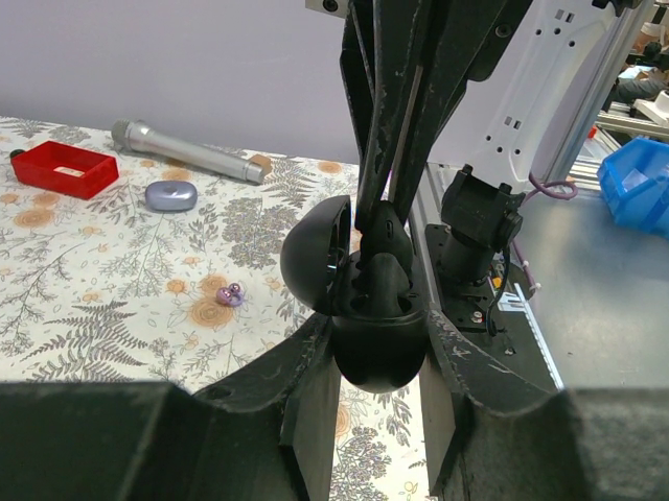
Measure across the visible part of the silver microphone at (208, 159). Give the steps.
True size ≈ 23.4 cm
Edge pixels: (112, 127), (263, 177)
Size in pixels = √((263 − 112)² + (177 − 127)²) = 159 px
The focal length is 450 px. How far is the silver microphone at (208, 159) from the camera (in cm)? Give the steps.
Depth = focal length × true size ÷ size in pixels = 450 × 23.4 ÷ 159 = 66.2 cm
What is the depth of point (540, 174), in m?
0.87
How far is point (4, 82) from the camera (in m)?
0.69
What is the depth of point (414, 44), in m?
0.12
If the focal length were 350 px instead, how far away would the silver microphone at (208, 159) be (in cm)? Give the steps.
Depth = focal length × true size ÷ size in pixels = 350 × 23.4 ÷ 159 = 51.5 cm
